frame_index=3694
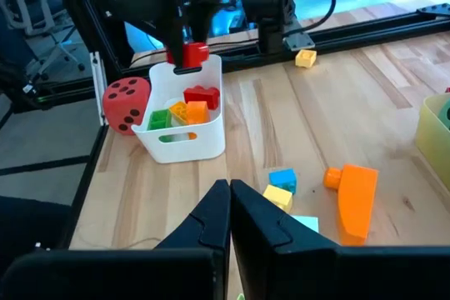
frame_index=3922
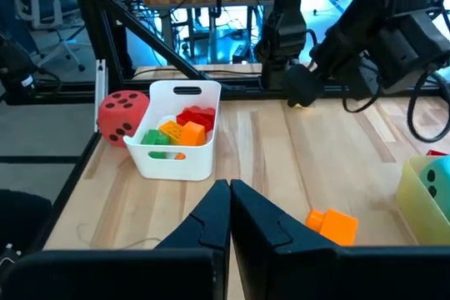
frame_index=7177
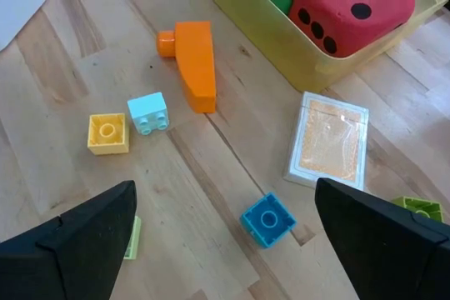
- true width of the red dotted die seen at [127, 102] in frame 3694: 0.076 meters
